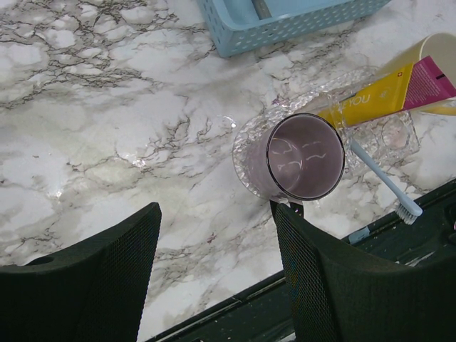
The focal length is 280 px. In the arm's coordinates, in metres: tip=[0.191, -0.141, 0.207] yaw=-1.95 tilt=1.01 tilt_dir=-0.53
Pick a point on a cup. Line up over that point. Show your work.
Cup: pixel (295, 162)
Where the gripper would land: (186, 209)
Error right in the image ≈ 0.139 m
Error up in the image ≈ 0.060 m
Image right, in the arm's axes = (cos(yaw), sin(yaw)) = (cos(-1.95), sin(-1.95)) = (-0.370, -0.929)
Image up, in the arm's axes = (-sin(yaw), cos(yaw)) = (0.929, -0.370)
Move = error right × image right + error up × image up = 0.139 × (-0.370, -0.929) + 0.060 × (0.929, -0.370) = (0.004, -0.151) m
Target = tip + move = (0.191, -0.141) + (0.004, -0.151) = (0.195, -0.292) m
Length of the move = √(0.004² + (-0.151)²) = 0.151 m
Lined up already (within 0.02 m)? 0.151 ≥ 0.02, so no
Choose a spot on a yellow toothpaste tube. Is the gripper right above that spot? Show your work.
Yellow toothpaste tube: pixel (382, 99)
Where the gripper would land: (186, 209)
Error right in the image ≈ 0.167 m
Error up in the image ≈ 0.100 m
Image right, in the arm's axes = (cos(yaw), sin(yaw)) = (cos(-1.95), sin(-1.95)) = (-0.370, -0.929)
Image up, in the arm's axes = (-sin(yaw), cos(yaw)) = (0.929, -0.370)
Move = error right × image right + error up × image up = 0.167 × (-0.370, -0.929) + 0.100 × (0.929, -0.370) = (0.031, -0.192) m
Target = tip + move = (0.191, -0.141) + (0.031, -0.192) = (0.222, -0.333) m
Length of the move = √(0.031² + (-0.192)²) = 0.194 m
Lined up (within 0.02 m)? 0.194 ≥ 0.02, so no
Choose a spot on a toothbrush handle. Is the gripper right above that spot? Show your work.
Toothbrush handle: pixel (357, 149)
Where the gripper would land: (186, 209)
Error right in the image ≈ 0.187 m
Error up in the image ≈ 0.067 m
Image right, in the arm's axes = (cos(yaw), sin(yaw)) = (cos(-1.95), sin(-1.95)) = (-0.370, -0.929)
Image up, in the arm's axes = (-sin(yaw), cos(yaw)) = (0.929, -0.370)
Move = error right × image right + error up × image up = 0.187 × (-0.370, -0.929) + 0.067 × (0.929, -0.370) = (-0.007, -0.199) m
Target = tip + move = (0.191, -0.141) + (-0.007, -0.199) = (0.184, -0.340) m
Length of the move = √((-0.007)² + (-0.199)²) = 0.199 m
Lined up (within 0.02 m)? 0.199 ≥ 0.02, so no
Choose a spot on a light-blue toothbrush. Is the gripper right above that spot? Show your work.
Light-blue toothbrush: pixel (409, 210)
Where the gripper would land: (186, 209)
Error right in the image ≈ 0.180 m
Error up in the image ≈ -0.003 m
Image right, in the arm's axes = (cos(yaw), sin(yaw)) = (cos(-1.95), sin(-1.95)) = (-0.370, -0.929)
Image up, in the arm's axes = (-sin(yaw), cos(yaw)) = (0.929, -0.370)
Move = error right × image right + error up × image up = 0.180 × (-0.370, -0.929) + (-0.003) × (0.929, -0.370) = (-0.069, -0.166) m
Target = tip + move = (0.191, -0.141) + (-0.069, -0.166) = (0.122, -0.307) m
Length of the move = √((-0.069)² + (-0.166)²) = 0.180 m
Lined up (within 0.02 m)? 0.180 ≥ 0.02, so no
